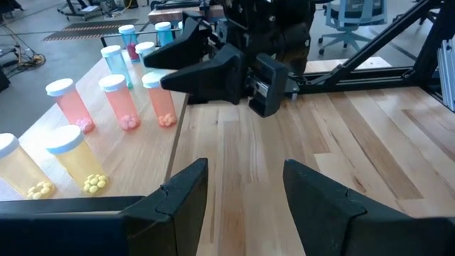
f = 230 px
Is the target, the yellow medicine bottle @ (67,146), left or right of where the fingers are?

Left

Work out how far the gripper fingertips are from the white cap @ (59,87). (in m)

Approximately 0.236 m

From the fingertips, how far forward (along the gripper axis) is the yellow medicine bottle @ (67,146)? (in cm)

Approximately 5.7 cm

